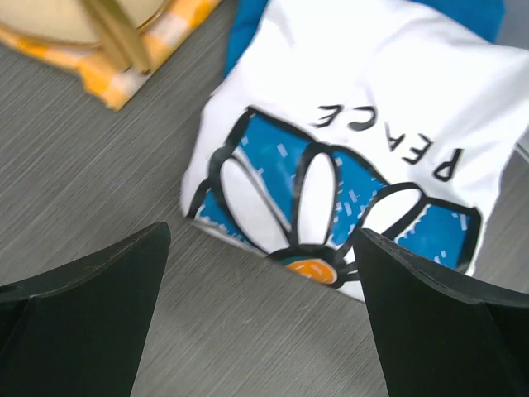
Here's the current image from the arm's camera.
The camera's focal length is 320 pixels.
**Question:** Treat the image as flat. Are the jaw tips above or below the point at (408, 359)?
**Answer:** above

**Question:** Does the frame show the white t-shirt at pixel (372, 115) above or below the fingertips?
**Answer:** above

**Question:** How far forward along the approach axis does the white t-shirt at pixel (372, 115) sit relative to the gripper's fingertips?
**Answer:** 118 mm

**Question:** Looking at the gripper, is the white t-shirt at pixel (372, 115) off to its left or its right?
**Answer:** right

